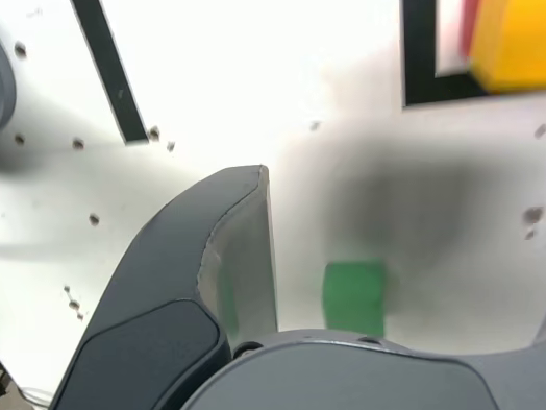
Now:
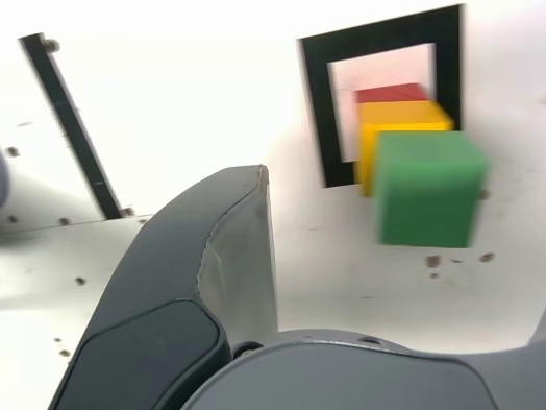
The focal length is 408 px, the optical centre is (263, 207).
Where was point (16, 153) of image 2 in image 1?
[23, 52]
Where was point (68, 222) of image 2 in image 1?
[83, 145]
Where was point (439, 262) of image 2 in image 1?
[541, 216]
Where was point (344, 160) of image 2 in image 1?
[437, 74]
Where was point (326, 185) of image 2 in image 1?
[407, 105]
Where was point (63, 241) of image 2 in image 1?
[76, 170]
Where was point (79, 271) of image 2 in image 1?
[94, 208]
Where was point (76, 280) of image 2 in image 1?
[90, 218]
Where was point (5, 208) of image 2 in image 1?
[11, 124]
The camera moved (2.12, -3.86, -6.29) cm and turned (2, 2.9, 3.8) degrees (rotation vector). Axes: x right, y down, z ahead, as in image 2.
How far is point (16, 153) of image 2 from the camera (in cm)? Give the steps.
In image 1: (23, 52)
Lens distortion: small
Corrected for the turn = (23, 52) rotated by (-2, -2.9, -3.8) degrees = (-12, 81)
Parallax in y = 81 - 153 = -72 px
Pixels from centre = 81 - 207 = -126 px
Depth = (focal length * move down - pixels from centre * move ahead) / parallax = (408 * (-3.86) - (-126) * (-6.29)) / (-72) = (-1574.88 - 792.54) / (-72) = -2367.42 / (-72) = 32.9 cm
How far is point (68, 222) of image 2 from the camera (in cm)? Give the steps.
In image 1: (83, 145)
Lens distortion: small
Corrected for the turn = (83, 145) rotated by (-2, -2.9, -3.8) degrees = (55, 171)
Parallax in y = 171 - 222 = -51 px
Pixels from centre = 171 - 207 = -36 px
Depth = (focal length * move down - pixels from centre * move ahead) / parallax = (408 * (-3.86) - (-36) * (-6.29)) / (-51) = (-1574.88 - 226.44) / (-51) = -1801.32 / (-51) = 35.3 cm
